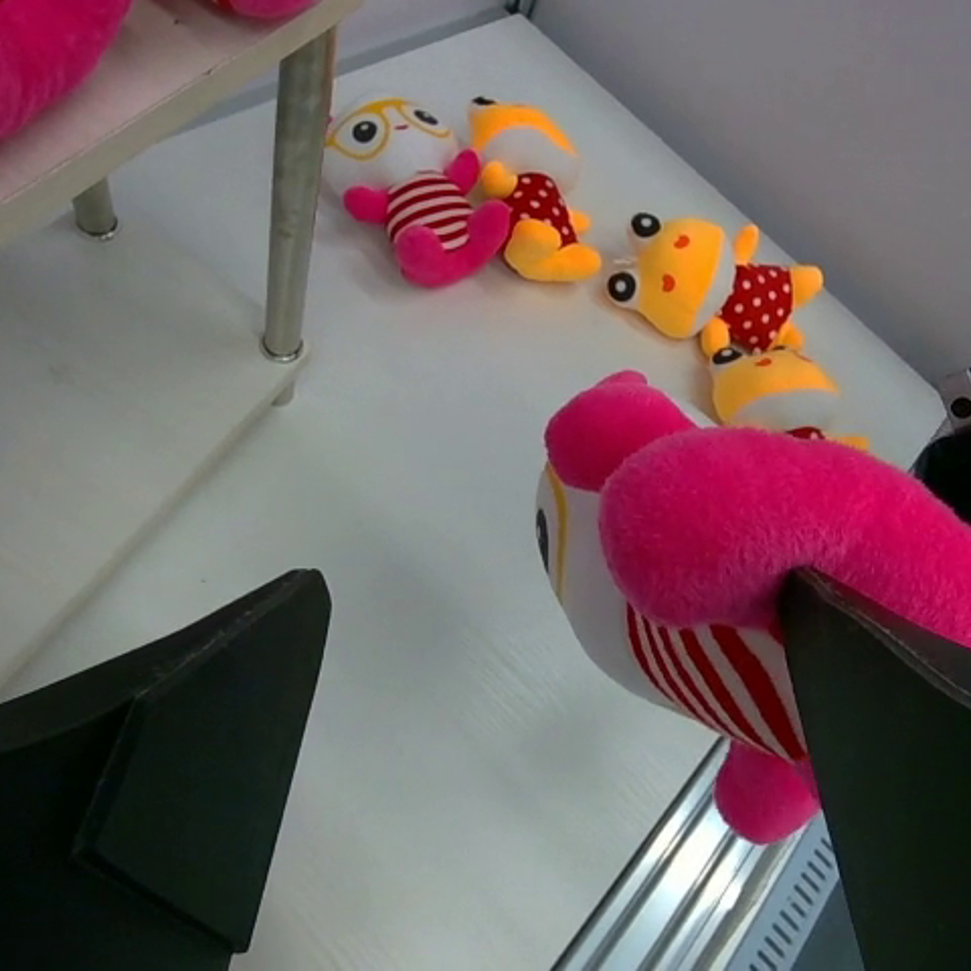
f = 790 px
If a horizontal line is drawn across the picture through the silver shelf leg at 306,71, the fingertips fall below it.
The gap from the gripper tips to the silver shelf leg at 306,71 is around 12.7 in.
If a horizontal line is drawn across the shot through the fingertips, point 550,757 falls below it.
